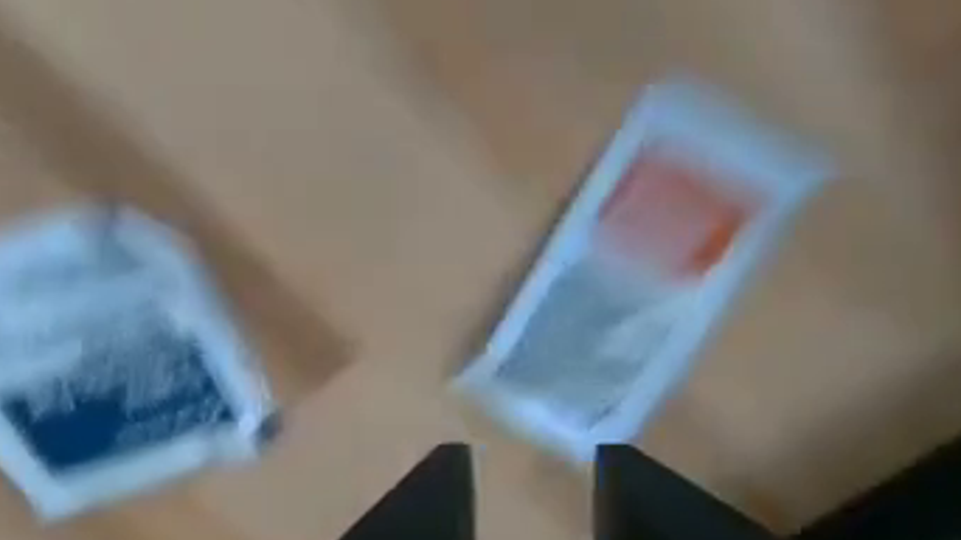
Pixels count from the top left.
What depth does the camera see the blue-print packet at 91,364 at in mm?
159
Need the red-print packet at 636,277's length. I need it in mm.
71
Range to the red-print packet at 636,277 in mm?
159
